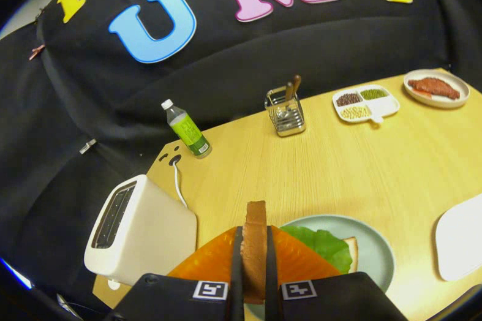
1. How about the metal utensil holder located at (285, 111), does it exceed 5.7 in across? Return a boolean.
false
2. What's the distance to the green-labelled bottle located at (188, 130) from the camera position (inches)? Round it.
21 in
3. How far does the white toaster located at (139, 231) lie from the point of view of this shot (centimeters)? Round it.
20 cm
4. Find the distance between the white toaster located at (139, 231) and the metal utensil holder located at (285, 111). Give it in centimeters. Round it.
40 cm
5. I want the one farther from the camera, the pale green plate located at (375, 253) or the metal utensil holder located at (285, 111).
the metal utensil holder
